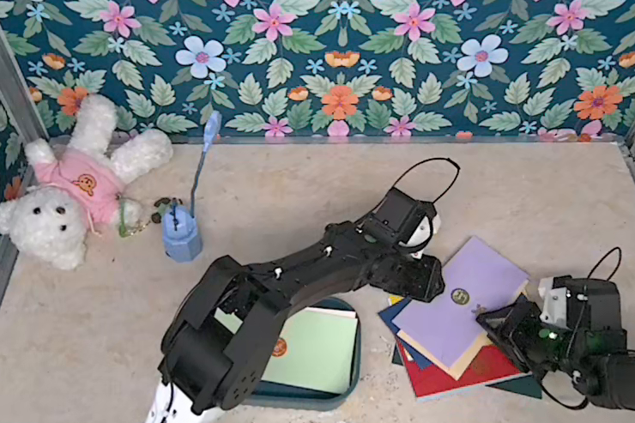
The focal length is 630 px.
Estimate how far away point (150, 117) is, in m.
1.219
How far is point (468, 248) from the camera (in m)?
1.057
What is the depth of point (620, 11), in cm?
104.7
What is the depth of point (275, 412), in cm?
89.2
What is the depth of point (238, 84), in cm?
116.7
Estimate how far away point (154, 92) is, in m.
1.177
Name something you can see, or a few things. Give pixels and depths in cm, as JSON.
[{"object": "white teddy bear pink shirt", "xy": [68, 196], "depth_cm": 101.9}]
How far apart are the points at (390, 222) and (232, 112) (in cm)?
49.3
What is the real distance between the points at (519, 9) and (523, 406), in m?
0.633
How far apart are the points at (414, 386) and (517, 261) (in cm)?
29.0
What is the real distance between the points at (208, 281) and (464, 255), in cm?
55.0
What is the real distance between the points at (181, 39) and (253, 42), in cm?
12.4
